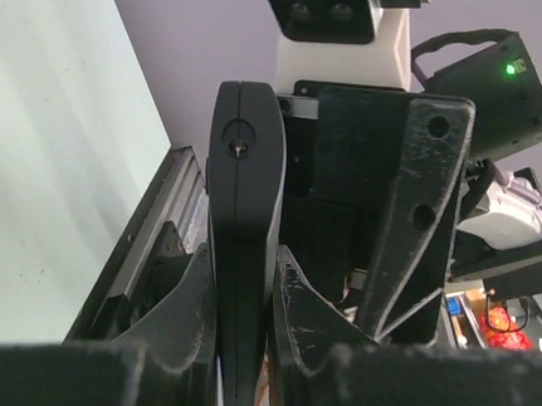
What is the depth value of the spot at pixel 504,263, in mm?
510mm

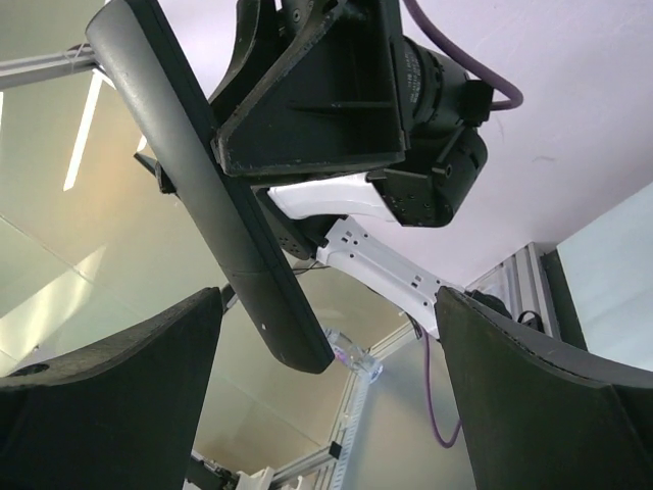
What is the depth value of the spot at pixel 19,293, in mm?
1861mm

